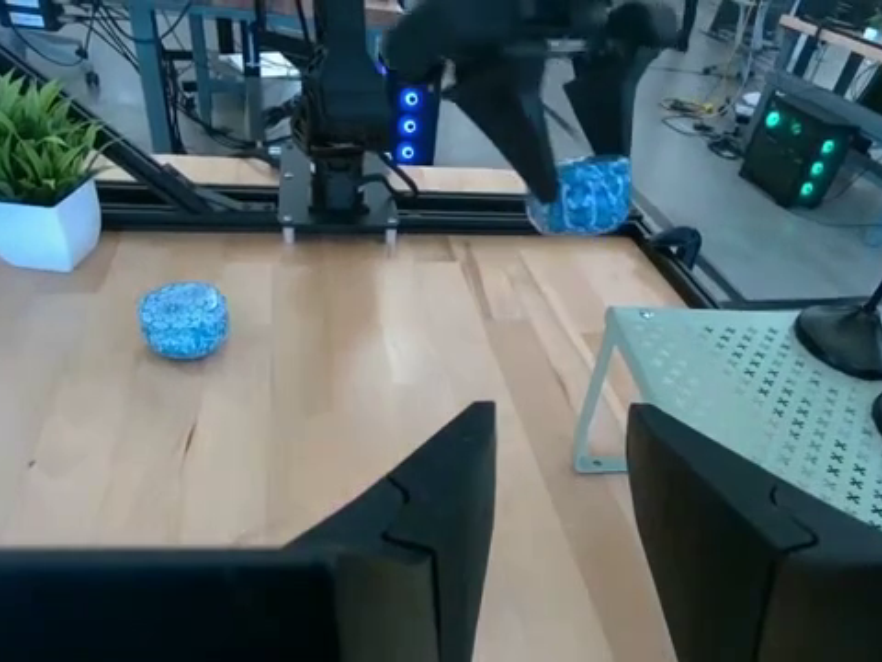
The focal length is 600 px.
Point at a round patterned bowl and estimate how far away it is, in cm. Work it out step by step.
Position in the image: (180, 309)
Opposite edges: (182, 284), (182, 359)
Apparent size = 359 - 284 = 75 px
True size ≈ 6.1 cm
Depth = focal length · true size / apparent size = 600 · 6.1 / 75 = 48.8 cm
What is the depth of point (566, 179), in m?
0.33
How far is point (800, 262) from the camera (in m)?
2.78
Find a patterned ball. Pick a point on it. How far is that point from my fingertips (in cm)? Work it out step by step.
Where the fingertips would meet: at (570, 428), depth ≈ 10.9 cm
Patterned ball: at (590, 210), depth ≈ 33.1 cm
Ahead = object depth - fingertip depth = 33.1 - 10.9 = 22.2 cm
Right of the fingertips ≈ 3.3 cm
Down from the fingertips ≈ -8.3 cm
Total distance = √(ahead² + right² + down²) = √(22.2² + 3.3² + (-8.3)²) = 23.9 cm
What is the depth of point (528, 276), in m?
0.65
